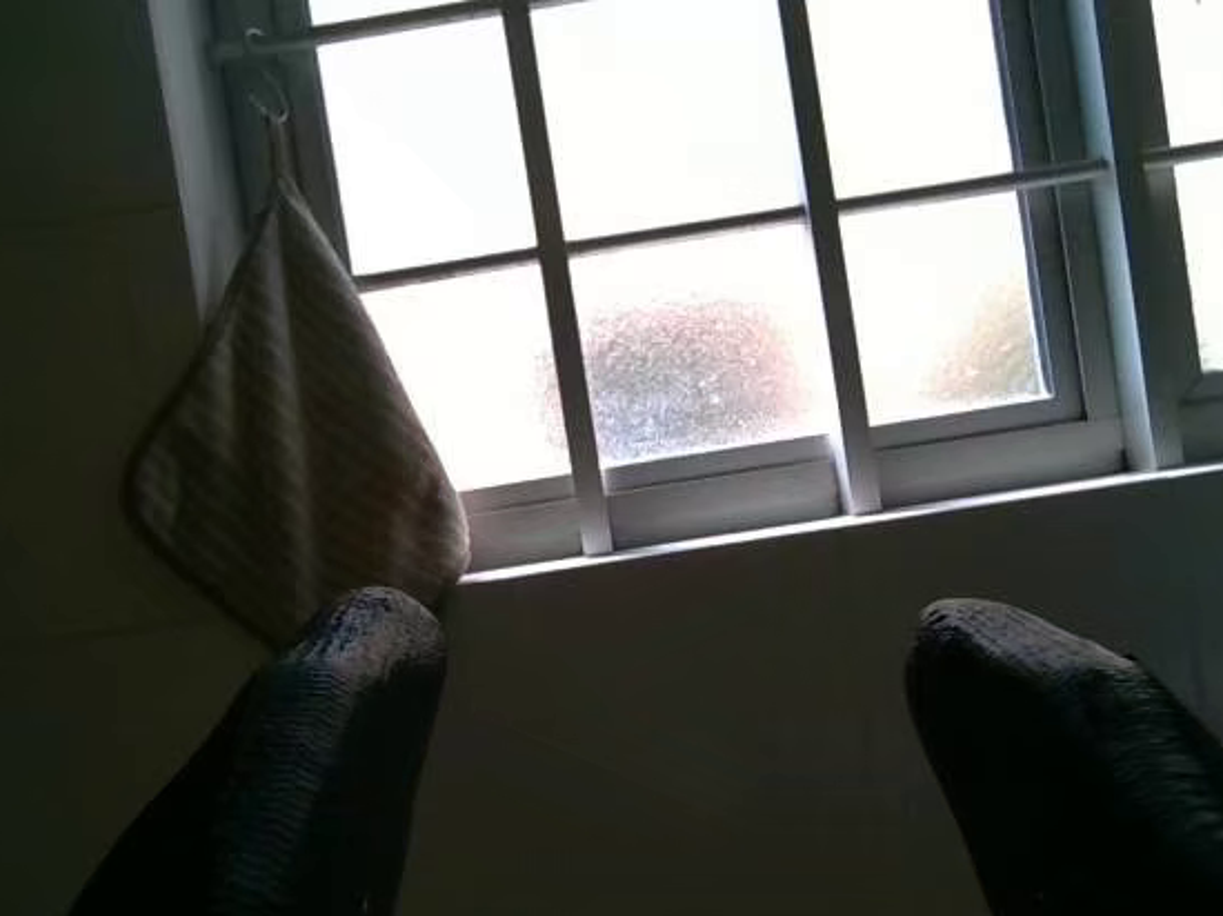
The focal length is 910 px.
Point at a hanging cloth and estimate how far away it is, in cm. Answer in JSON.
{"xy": [294, 476], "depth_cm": 52.4}
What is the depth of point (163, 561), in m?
0.505
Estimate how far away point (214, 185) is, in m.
0.564
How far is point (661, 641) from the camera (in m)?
0.526
